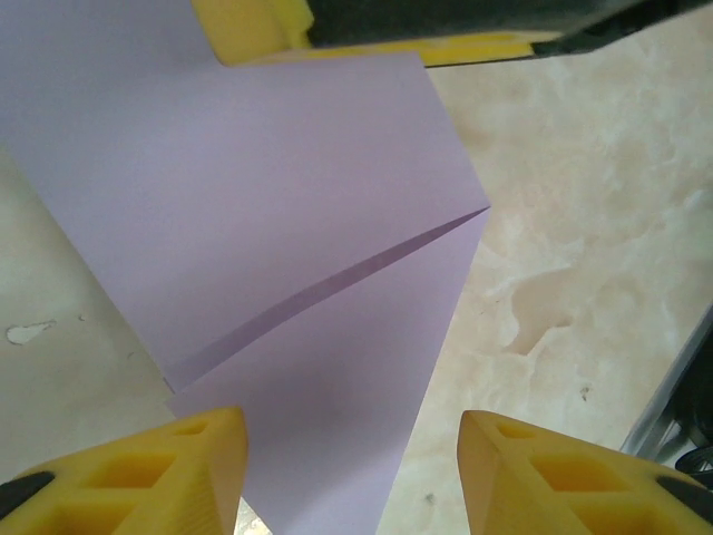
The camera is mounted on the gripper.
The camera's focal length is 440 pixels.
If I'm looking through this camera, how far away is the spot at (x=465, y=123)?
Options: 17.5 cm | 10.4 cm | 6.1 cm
17.5 cm
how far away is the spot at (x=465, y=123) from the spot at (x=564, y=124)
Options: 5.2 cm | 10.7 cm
5.2 cm
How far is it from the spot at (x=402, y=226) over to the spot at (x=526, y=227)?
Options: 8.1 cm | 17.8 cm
8.1 cm
